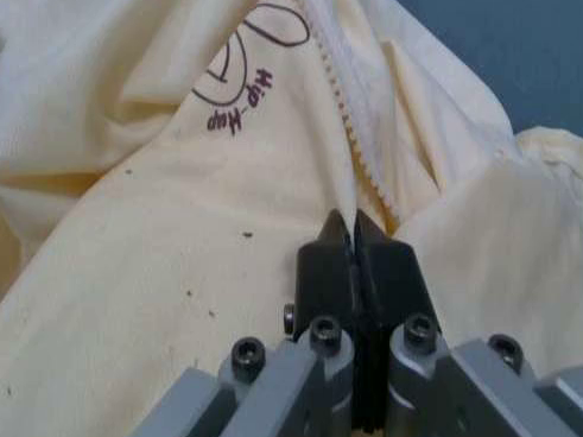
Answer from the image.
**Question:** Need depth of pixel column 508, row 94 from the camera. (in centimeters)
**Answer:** Approximately 37.9 cm.

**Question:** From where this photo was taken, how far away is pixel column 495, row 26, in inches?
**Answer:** About 14.7 in.

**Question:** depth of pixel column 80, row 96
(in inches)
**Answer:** Estimated at 5.9 in.

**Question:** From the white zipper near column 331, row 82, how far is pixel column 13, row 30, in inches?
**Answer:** 5.1 in

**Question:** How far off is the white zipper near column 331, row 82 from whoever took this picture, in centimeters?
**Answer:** Maybe 14.9 cm.

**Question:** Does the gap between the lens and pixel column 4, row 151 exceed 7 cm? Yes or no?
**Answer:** Yes

